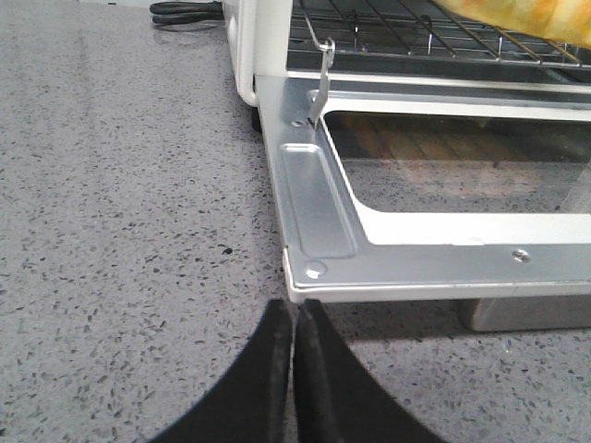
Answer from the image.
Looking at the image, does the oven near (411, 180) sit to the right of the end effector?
Yes
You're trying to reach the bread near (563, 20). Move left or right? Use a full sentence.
Aligning the TCP with the bread near (563, 20) requires a shift to the right.
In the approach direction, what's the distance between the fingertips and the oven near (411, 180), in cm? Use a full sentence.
Only counting the approach direction, the oven near (411, 180) is forward of the fingertip plane by 15.0 centimeters.
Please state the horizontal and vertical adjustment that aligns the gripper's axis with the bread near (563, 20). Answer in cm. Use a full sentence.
The gripper should go 14.6 centimeters to the right and 7.7 centimeters up.
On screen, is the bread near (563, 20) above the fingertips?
Yes.
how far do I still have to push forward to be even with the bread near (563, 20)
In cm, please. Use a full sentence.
For the fingertips to be even with the bread near (563, 20), the arm must advance 16.5 centimeters.
